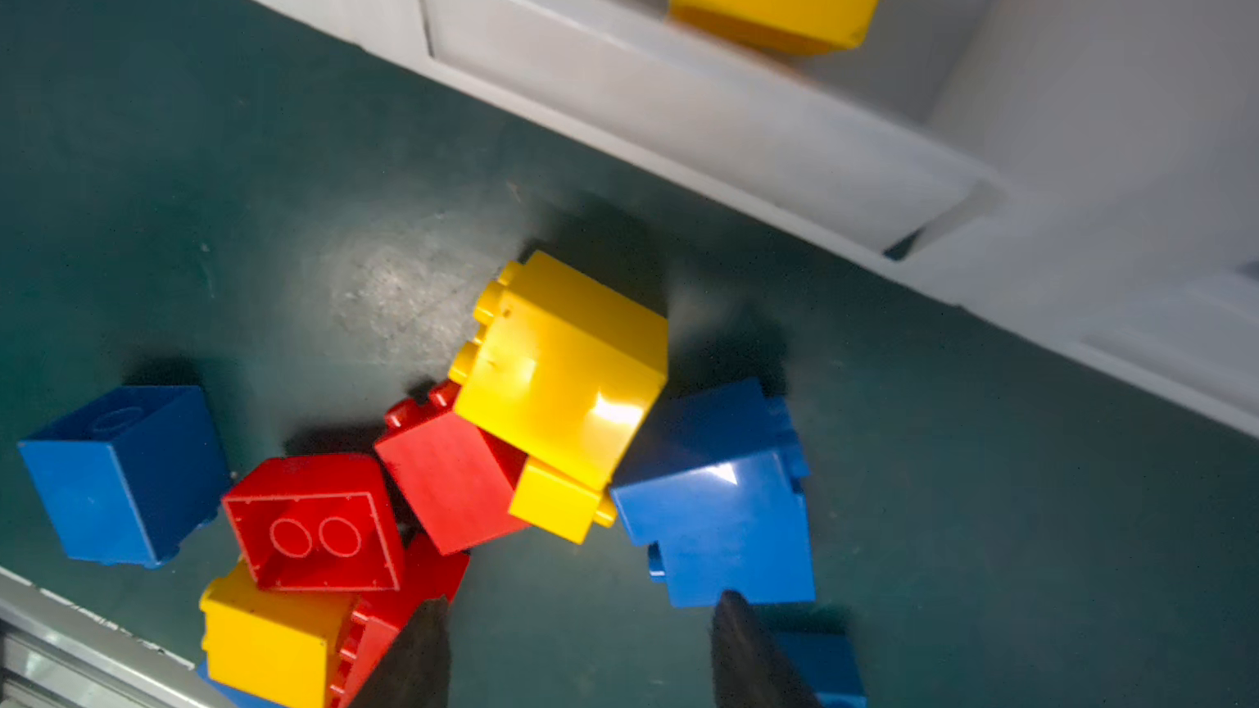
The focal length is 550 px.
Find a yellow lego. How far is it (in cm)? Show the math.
Position in the image: (273, 634)
Opposite edges: (206, 619), (336, 656)
Span in pixels = √((336 - 206)² + (656 - 619)²) = 135 px
Physical span ≈ 4.1 cm
Distance from the camera = focal length · physical span / span in pixels = 550 · 4.1 / 135 = 16.7 cm
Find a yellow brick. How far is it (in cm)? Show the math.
Position in the image: (562, 368)
Opposite edges: (475, 317), (645, 414)
Span in pixels = √((645 - 475)² + (414 - 317)²) = 196 px
Physical span ≈ 4.2 cm
Distance from the camera = focal length · physical span / span in pixels = 550 · 4.2 / 196 = 11.8 cm
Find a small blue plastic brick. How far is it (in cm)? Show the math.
Position in the image: (125, 464)
Opposite edges: (100, 397), (171, 557)
Span in pixels = √((171 - 100)² + (557 - 397)²) = 175 px
Physical span ≈ 5.1 cm
Distance from the camera = focal length · physical span / span in pixels = 550 · 5.1 / 175 = 16.0 cm
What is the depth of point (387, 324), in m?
0.159
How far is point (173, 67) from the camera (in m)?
0.144
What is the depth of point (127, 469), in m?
0.152
